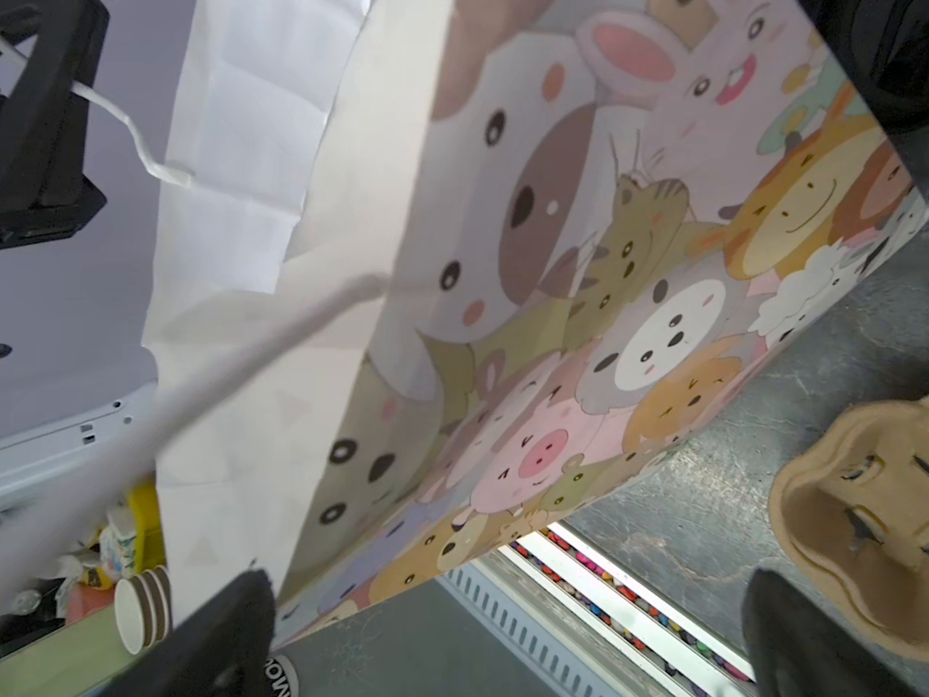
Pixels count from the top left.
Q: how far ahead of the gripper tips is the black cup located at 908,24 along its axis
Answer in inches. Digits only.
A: 7.6
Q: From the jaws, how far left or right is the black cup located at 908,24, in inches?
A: 7.1 right
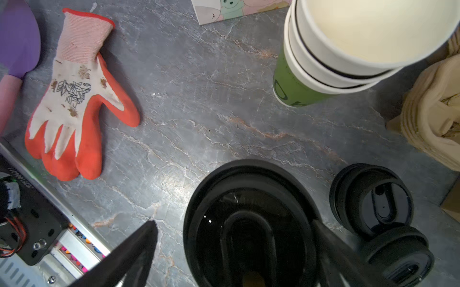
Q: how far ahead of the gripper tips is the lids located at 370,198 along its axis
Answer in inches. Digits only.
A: 3.1
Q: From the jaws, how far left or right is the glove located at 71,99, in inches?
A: 8.6 left
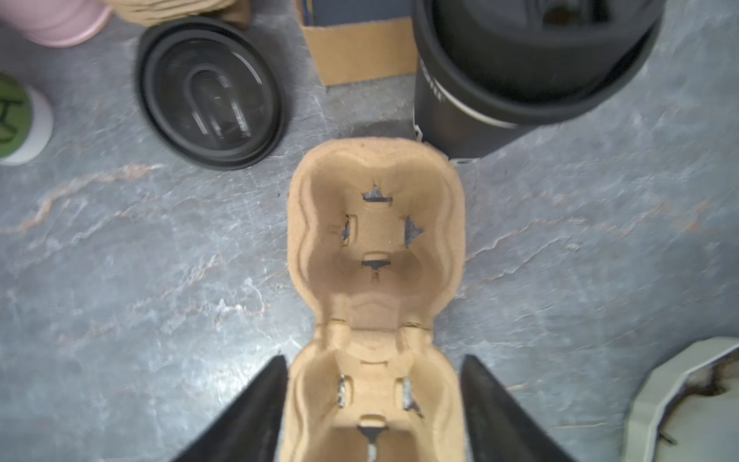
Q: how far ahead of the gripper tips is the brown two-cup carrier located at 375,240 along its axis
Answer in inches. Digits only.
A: 4.4
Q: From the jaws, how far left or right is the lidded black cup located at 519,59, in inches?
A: 1.9 right
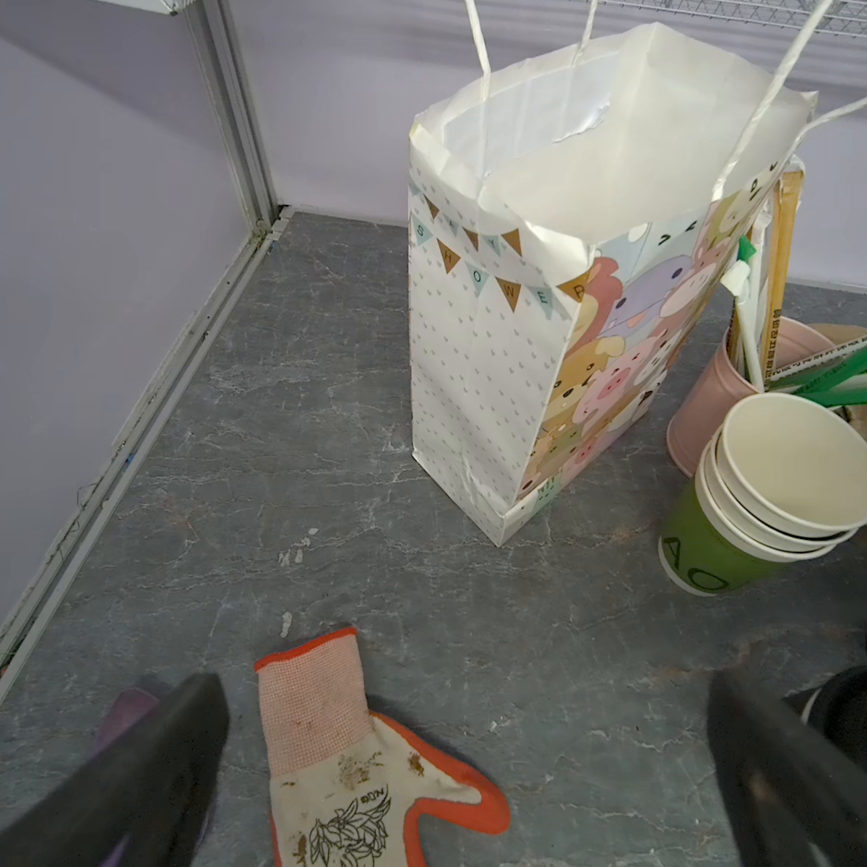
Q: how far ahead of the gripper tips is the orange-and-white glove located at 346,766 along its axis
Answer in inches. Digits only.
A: 4.5
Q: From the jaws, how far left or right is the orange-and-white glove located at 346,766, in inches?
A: 2.6 left
